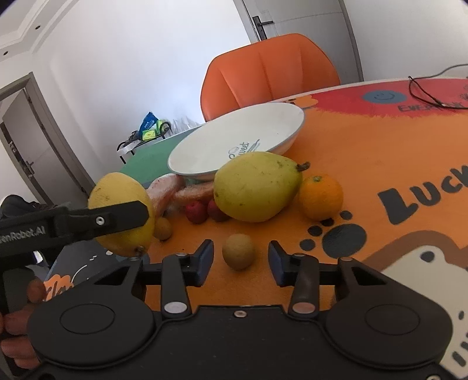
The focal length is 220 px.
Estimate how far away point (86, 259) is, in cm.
25.5
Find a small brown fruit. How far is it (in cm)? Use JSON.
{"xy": [237, 250], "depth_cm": 15.6}
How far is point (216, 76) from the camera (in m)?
0.69
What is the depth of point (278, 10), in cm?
127.2
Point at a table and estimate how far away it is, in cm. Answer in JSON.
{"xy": [380, 152], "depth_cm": 21.3}
